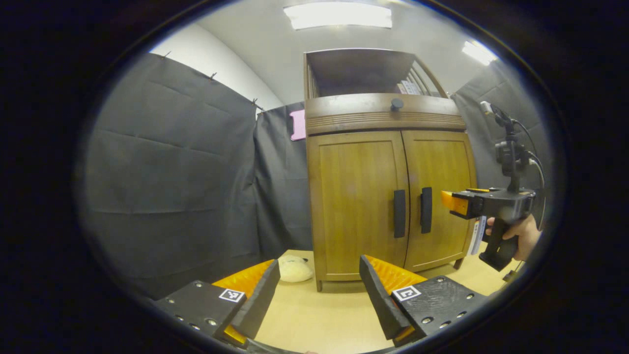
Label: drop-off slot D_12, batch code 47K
Question: Depth reading at the spot at (x=332, y=143), in millimetres? Reply in plain English.
Answer: I'd estimate 395 mm.

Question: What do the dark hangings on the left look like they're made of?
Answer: They look like they're made of black fabric.

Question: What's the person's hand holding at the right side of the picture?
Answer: It's a black handheld gripper device with orange on its finger.

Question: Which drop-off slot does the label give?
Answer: The label gives drop-off slot D_12.

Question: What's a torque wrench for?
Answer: It tightens a bolt or nut to a specific torque so it isn't too loose or too tight.

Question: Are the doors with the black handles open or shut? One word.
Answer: Shut

